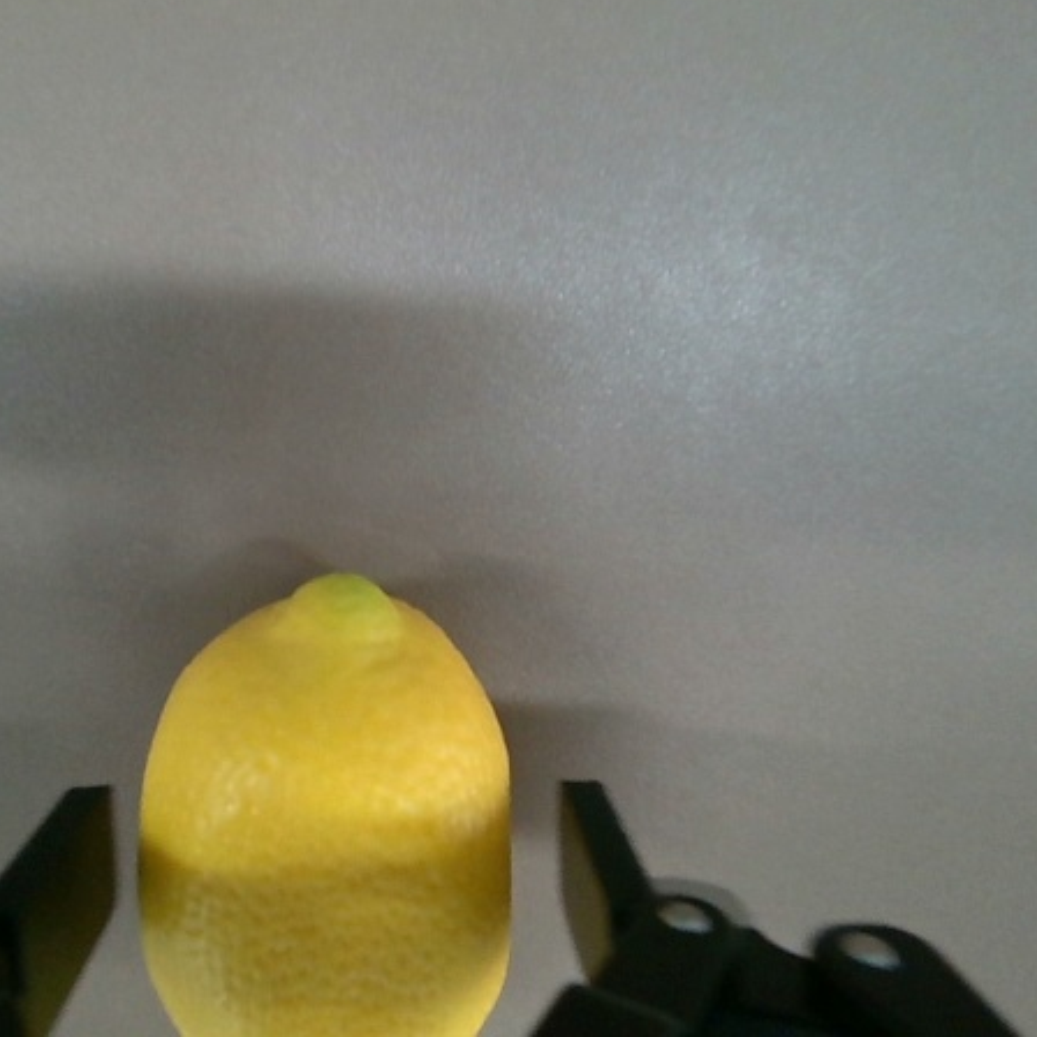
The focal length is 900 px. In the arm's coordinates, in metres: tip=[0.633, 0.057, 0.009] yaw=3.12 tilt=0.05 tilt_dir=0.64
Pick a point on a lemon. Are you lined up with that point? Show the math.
Lemon: pixel (325, 862)
Where the gripper would land: (335, 811)
Offset right in the image ≈ 0.003 m
Offset up in the image ≈ 0.015 m (measured parallel to the ground, though from here the point appears below the landing spot)
Image right, in the arm's axes = (cos(yaw), sin(yaw)) = (cos(3.12), sin(3.12)) = (-1.000, 0.022)
Image up, in the arm's axes = (-sin(yaw), cos(yaw)) = (-0.022, -1.000)
Move = offset right × image right + offset up × image up = 0.003 × (-1.000, 0.022) + 0.015 × (-0.022, -1.000) = (-0.003, -0.015) m
Goal = tip + move = (0.633, 0.057) + (-0.003, -0.015) = (0.630, 0.042) m
Distance to move = √((-0.003)² + (-0.015)²) = 0.015 m
Lined up (within 0.02 m)? 0.015 < 0.02, so yes
